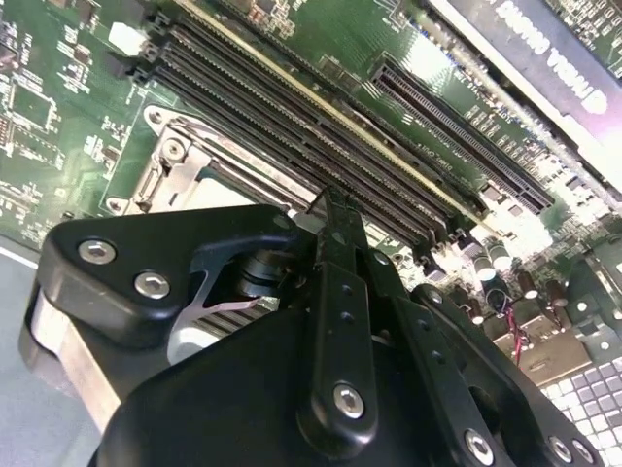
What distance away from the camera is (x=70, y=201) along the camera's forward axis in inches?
7.39

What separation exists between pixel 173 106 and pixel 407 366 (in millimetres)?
129

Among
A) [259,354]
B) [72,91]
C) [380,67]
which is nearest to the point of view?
[259,354]

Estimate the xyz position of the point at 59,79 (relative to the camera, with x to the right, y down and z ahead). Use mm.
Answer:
(-98, -60, 149)

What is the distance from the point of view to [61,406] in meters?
0.178

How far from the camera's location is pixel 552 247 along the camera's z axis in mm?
176

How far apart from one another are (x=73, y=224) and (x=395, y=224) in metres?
0.130

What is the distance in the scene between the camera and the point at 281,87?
140 millimetres

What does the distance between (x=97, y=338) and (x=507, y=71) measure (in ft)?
0.283

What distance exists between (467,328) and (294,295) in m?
0.050

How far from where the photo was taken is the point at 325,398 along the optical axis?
0.061 m

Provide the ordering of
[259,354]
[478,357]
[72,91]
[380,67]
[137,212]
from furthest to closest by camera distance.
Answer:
[137,212] → [72,91] → [380,67] → [478,357] → [259,354]

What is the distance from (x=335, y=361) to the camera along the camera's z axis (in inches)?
2.71

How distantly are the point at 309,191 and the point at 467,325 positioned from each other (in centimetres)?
8.5

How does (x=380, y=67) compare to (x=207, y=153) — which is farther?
(x=207, y=153)

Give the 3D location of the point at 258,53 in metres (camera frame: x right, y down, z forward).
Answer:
(-0.018, -0.062, 0.133)

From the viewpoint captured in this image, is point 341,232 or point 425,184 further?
point 425,184

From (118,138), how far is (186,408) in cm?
14.0

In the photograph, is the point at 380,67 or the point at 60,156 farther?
the point at 60,156

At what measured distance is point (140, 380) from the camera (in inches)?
2.54

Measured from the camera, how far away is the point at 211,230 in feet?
0.303

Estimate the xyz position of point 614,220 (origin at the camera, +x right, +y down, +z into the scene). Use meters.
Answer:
(0.132, -0.005, 0.164)

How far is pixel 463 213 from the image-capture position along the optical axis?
16.1cm
